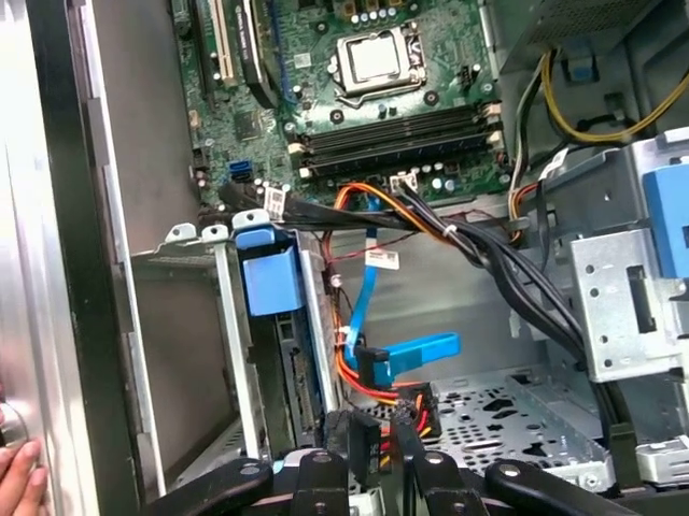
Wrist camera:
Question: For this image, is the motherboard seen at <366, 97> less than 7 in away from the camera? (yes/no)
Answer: No.

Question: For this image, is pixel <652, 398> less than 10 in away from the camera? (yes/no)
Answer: Yes.

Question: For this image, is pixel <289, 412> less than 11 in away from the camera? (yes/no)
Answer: Yes.

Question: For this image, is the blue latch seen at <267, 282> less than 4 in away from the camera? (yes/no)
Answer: No.

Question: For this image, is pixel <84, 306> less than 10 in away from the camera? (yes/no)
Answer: Yes.

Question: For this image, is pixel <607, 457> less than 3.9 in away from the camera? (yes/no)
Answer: No.

